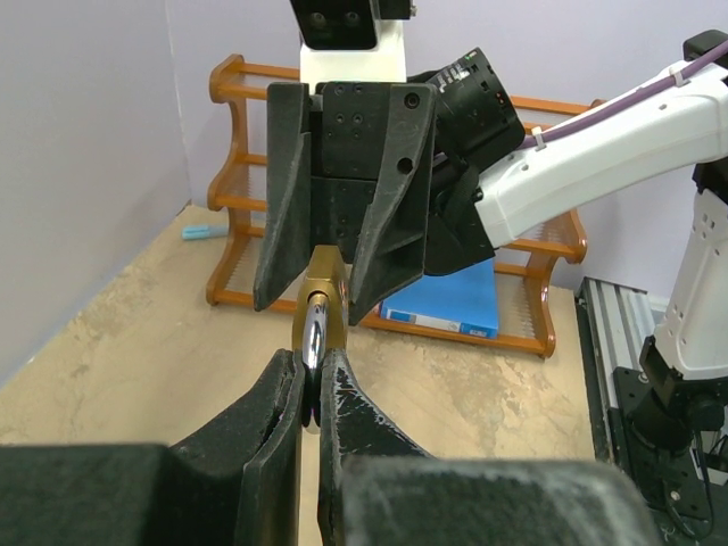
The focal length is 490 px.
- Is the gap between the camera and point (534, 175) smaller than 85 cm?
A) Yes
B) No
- A)
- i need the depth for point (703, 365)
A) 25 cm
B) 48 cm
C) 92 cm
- B)
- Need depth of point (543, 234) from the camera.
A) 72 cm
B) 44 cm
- A)
